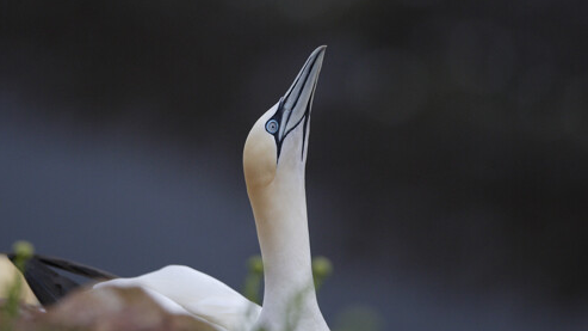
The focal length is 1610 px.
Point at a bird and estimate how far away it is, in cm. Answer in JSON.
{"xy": [273, 236], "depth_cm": 177.2}
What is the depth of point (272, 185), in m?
1.769
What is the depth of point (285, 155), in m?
1.772
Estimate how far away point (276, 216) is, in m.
1.769
